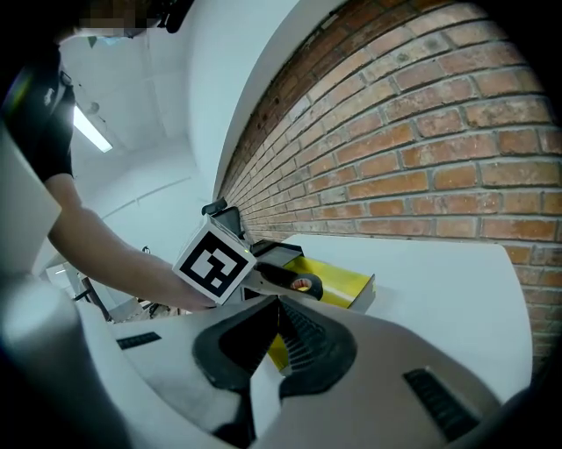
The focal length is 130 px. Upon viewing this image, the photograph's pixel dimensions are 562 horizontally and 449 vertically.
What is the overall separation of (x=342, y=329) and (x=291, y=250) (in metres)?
0.326

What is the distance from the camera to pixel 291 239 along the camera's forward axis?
2.233ft

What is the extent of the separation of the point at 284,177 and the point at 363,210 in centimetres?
40.2

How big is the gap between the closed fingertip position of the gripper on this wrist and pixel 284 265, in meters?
0.216

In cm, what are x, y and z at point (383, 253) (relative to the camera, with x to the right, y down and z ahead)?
(26.7, 6.5, 29.5)

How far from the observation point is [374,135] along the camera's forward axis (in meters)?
0.256

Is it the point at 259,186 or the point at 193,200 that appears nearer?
the point at 259,186

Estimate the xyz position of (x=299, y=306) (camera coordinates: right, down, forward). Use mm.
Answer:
(13, 54, 84)

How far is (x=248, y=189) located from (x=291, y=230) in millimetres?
530

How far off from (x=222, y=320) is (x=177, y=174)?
3.188 metres

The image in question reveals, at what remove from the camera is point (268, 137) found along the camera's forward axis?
0.585 metres

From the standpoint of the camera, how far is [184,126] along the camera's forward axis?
6.294ft

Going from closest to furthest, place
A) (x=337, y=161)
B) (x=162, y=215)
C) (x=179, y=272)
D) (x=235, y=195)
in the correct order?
(x=179, y=272) → (x=337, y=161) → (x=235, y=195) → (x=162, y=215)

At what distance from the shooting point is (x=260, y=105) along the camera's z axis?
0.513 metres

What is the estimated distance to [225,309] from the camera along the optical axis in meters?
0.077

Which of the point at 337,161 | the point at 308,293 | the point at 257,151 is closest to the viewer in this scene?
the point at 308,293

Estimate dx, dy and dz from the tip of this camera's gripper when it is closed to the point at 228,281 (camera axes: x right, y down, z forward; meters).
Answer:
(-0.047, 0.002, 0.019)

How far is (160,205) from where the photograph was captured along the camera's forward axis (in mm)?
2032

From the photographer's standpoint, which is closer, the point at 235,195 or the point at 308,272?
the point at 308,272

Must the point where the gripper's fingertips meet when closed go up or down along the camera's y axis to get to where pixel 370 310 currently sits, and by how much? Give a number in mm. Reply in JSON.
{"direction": "down", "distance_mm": 86}

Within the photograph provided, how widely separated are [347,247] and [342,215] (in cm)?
11.9

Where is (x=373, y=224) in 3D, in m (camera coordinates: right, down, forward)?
(0.286, -0.013, 0.363)

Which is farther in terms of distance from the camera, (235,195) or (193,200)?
(193,200)

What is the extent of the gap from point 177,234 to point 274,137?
264.3cm

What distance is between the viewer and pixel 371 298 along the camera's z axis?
0.183 metres

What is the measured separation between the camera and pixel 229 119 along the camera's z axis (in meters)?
0.528

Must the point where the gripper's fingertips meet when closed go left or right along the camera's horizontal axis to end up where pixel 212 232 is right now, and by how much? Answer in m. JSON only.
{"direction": "left", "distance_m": 0.060}
